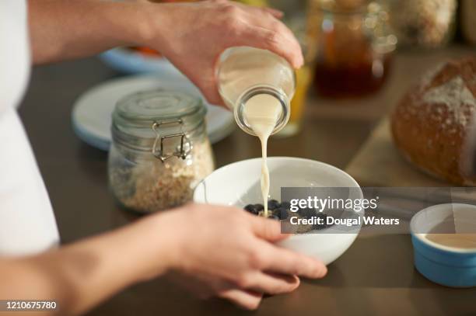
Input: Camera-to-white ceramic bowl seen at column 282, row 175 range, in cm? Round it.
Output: Roughly 87 cm.
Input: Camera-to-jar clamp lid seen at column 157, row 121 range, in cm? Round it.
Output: Roughly 89 cm.
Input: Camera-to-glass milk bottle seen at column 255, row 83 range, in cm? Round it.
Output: Roughly 85 cm.
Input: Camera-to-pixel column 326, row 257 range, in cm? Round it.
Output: Roughly 79 cm.
